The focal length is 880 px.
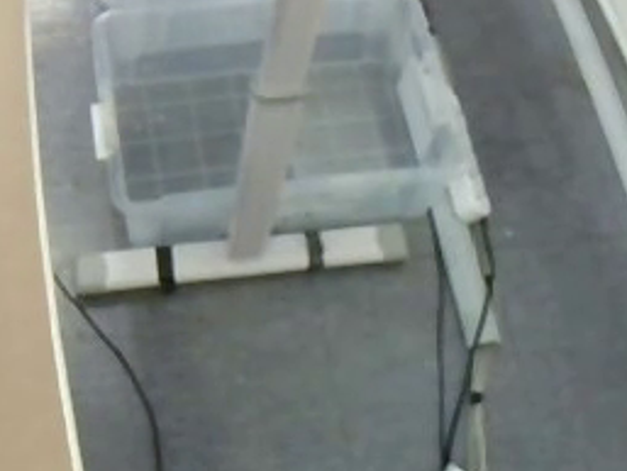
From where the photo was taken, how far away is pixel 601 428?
4.302ft

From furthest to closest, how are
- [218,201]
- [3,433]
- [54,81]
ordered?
1. [54,81]
2. [218,201]
3. [3,433]

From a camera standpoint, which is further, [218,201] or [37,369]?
[218,201]

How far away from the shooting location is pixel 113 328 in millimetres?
1283

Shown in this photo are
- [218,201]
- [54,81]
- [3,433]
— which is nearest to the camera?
[3,433]

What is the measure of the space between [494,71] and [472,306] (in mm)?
486

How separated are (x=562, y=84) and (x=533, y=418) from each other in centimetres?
66.9

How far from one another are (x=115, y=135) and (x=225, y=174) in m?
0.187

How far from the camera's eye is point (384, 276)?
1.383m

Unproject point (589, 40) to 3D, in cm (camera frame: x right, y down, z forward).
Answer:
(52.8, -39.7, 167.2)

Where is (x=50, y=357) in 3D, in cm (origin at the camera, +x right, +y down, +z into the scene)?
(-10.4, 4.5, 33.7)

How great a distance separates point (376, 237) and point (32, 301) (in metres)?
1.079

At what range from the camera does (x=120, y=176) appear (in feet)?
4.237

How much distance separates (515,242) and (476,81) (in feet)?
1.091

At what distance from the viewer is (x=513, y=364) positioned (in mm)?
1342

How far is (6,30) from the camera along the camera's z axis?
40.9cm

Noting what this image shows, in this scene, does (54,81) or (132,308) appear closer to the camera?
(132,308)

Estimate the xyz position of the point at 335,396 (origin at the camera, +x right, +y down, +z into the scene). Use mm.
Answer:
(31, 233, 1280)

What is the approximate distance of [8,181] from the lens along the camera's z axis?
0.371 meters

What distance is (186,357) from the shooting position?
50.28 inches

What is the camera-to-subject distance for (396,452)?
1.251 m

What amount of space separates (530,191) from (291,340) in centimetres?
50.2
